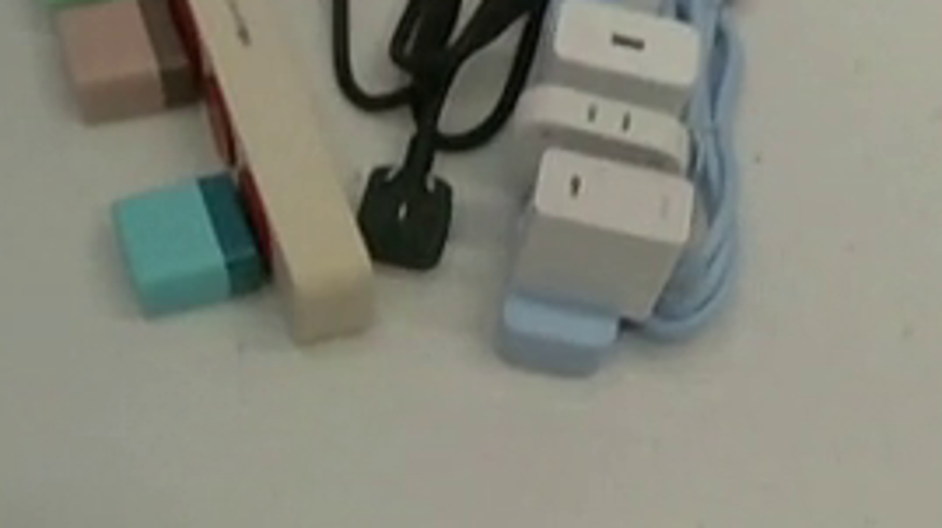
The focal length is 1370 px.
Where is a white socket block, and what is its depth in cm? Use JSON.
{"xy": [604, 225], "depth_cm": 46.7}
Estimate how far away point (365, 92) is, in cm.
56.3
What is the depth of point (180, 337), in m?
0.497
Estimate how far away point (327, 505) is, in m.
0.482
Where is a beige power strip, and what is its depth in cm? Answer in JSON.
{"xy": [253, 78], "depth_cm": 50.3}
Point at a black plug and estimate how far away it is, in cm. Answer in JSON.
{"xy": [407, 208], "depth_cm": 52.2}
